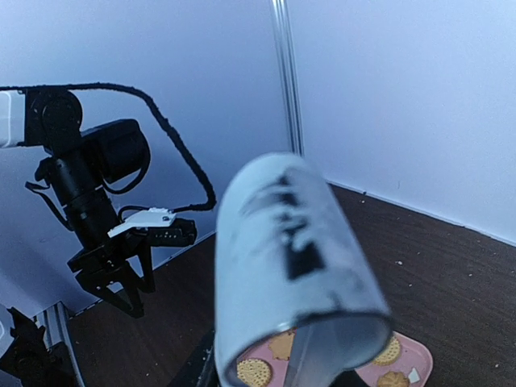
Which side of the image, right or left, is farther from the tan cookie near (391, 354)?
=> left
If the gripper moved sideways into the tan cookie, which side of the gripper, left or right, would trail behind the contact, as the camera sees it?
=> left
